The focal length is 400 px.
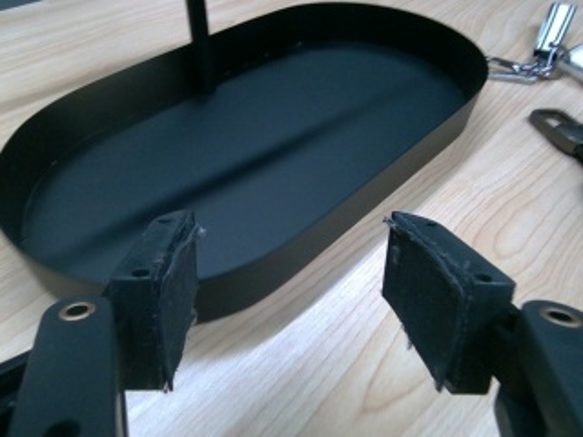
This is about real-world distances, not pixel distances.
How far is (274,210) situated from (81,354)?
142 millimetres

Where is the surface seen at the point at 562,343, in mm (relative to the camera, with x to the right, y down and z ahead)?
(40, 19, 62)

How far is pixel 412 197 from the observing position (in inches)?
8.13

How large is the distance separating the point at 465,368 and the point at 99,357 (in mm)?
64

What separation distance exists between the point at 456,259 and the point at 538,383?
25 millimetres

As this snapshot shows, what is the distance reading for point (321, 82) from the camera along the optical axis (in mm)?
276

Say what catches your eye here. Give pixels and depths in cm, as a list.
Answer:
- black oval tray [250, 137]: 22.9 cm

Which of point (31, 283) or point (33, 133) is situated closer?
point (31, 283)

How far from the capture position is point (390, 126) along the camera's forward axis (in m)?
0.24

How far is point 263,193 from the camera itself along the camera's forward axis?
0.20 metres

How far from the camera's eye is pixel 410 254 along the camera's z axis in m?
0.09

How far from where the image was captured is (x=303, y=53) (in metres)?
0.30

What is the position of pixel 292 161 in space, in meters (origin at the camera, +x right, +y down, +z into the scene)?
(0.000, -0.031, 0.218)

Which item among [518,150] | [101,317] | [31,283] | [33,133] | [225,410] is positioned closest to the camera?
[101,317]

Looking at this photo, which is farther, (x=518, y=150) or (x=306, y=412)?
(x=518, y=150)

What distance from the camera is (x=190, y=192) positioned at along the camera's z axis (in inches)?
7.74

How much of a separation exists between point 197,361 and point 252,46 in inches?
8.97

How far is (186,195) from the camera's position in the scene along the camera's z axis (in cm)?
19.5
